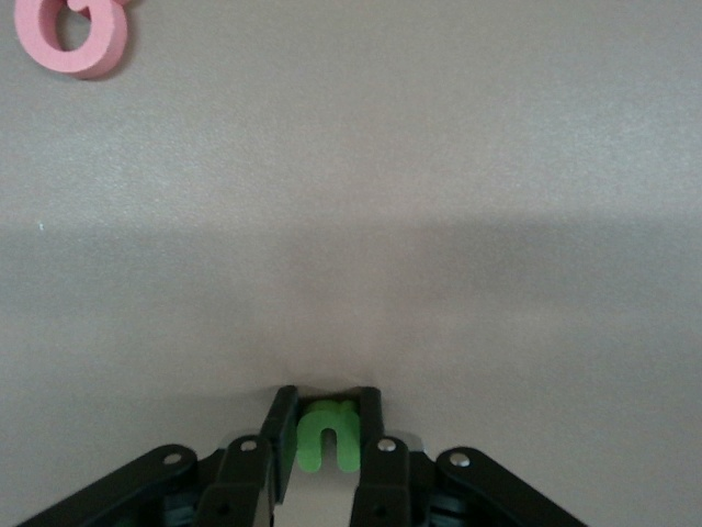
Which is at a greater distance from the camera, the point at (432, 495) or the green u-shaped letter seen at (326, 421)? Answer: the green u-shaped letter seen at (326, 421)
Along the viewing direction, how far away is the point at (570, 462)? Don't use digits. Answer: sixteen centimetres
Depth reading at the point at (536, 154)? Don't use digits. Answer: fourteen centimetres
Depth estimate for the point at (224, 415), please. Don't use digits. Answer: sixteen centimetres
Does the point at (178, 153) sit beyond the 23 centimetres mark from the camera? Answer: no
